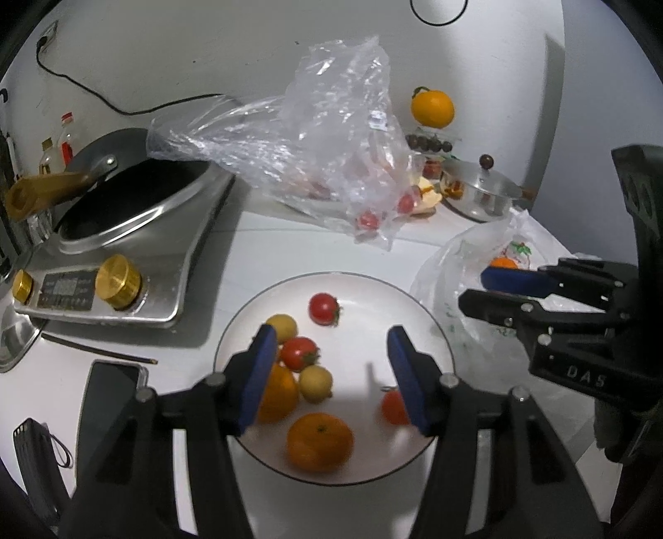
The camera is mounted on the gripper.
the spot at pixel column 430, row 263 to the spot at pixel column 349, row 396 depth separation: 9.4cm
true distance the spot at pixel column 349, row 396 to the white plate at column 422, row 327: 8.2cm
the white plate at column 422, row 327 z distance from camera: 19.7cm
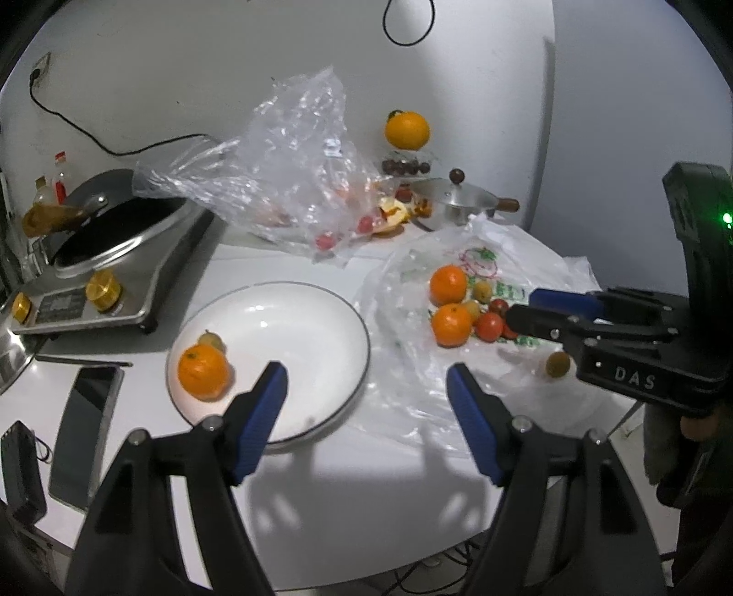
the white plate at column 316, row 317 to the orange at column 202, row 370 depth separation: 9.0cm
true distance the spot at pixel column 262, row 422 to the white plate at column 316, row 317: 18.6cm
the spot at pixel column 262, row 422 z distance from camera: 8.4cm
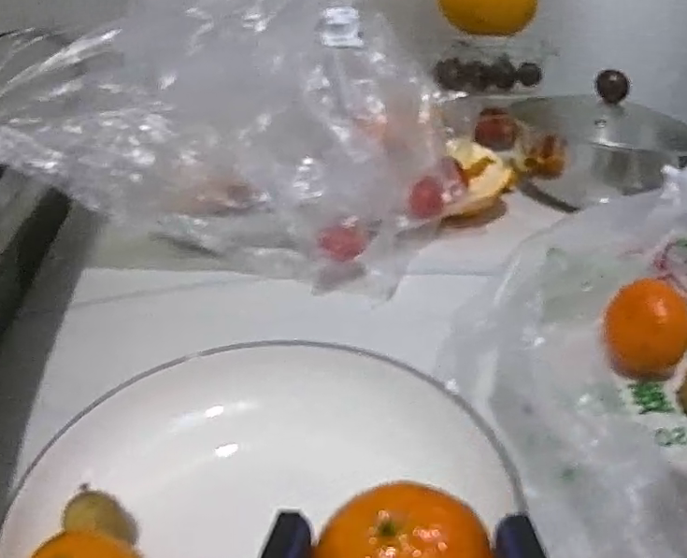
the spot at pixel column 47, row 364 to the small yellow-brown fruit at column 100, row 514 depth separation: 13.2cm
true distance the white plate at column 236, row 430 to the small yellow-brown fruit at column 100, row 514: 6.9cm
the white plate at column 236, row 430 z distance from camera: 22.3cm
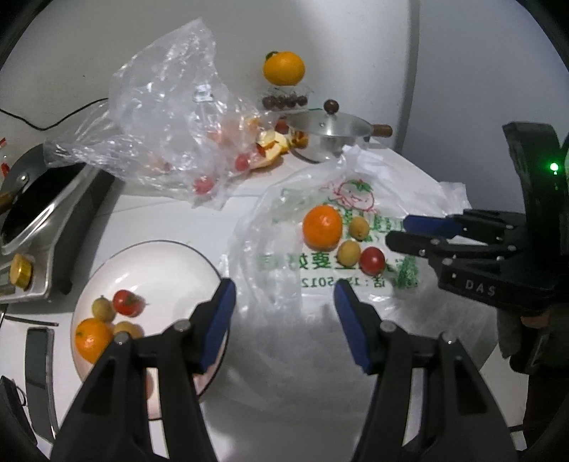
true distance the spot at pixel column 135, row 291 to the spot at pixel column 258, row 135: 34.3cm
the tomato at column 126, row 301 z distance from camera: 15.2cm
